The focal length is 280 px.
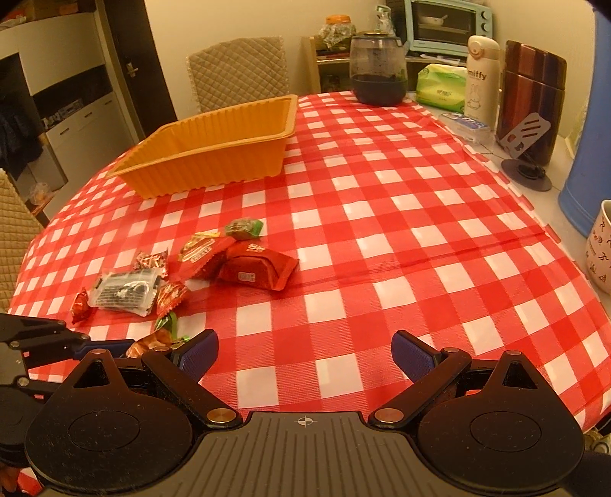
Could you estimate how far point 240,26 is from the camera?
1.005m

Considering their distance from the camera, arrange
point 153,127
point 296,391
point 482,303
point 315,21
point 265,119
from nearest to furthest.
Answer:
point 296,391
point 482,303
point 265,119
point 315,21
point 153,127

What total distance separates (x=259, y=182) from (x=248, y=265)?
0.168 m

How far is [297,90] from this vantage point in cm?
127.6

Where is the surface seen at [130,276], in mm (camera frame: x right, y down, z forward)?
(-168, 12, 239)

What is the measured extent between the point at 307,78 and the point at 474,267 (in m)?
1.390

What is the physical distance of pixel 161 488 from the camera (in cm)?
3.2

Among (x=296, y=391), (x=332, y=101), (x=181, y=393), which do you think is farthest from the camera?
(x=332, y=101)

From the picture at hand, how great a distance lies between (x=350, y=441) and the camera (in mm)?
49

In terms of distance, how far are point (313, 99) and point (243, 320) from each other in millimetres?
599

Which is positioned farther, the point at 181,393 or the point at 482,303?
the point at 482,303

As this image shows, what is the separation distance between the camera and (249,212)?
1.029 feet

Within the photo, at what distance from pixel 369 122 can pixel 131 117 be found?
3.202 meters

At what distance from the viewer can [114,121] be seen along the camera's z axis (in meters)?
2.241

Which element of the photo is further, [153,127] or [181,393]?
[153,127]

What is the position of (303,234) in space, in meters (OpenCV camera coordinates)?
(-0.002, -0.028, 0.276)

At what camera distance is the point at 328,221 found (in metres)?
0.284

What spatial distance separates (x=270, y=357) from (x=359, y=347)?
6.2 centimetres

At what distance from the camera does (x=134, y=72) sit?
218.1cm

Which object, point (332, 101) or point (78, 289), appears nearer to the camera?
point (78, 289)

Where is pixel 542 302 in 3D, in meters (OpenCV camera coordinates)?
(0.203, 0.033, 0.180)

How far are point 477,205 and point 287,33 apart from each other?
4.418ft

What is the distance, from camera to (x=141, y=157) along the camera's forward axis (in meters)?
0.388
